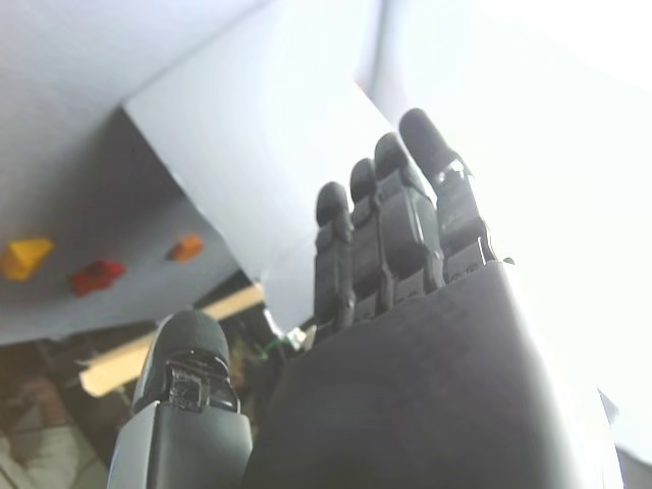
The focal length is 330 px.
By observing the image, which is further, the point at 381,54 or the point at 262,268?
the point at 381,54

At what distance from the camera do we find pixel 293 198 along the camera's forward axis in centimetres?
22.9

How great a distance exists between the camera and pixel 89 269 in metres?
0.400

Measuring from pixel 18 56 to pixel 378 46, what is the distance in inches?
13.71

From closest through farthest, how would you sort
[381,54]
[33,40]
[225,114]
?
1. [33,40]
2. [225,114]
3. [381,54]

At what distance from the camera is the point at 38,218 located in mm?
281

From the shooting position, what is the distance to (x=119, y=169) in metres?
0.298

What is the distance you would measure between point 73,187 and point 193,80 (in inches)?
5.63

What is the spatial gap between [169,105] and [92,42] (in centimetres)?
5.5

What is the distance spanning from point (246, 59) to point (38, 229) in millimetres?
238

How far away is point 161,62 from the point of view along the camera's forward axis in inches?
9.29

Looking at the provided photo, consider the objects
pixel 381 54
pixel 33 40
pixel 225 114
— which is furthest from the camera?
pixel 381 54

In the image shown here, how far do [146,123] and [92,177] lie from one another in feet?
0.298

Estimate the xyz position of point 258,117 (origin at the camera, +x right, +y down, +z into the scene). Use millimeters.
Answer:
(-64, -100, 236)

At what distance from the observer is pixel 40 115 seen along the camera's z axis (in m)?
0.209

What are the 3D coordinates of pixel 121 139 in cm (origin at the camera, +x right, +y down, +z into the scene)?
(-18.4, -9.8, 27.0)

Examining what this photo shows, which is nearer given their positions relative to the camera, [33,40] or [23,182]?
[33,40]

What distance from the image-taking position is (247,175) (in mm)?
231

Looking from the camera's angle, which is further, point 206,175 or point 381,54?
point 381,54

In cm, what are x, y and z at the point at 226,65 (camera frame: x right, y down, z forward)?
(-8.8, -14.1, 24.2)

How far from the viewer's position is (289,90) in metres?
0.239

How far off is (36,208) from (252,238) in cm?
19.9

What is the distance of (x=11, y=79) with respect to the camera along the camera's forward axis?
0.594 ft
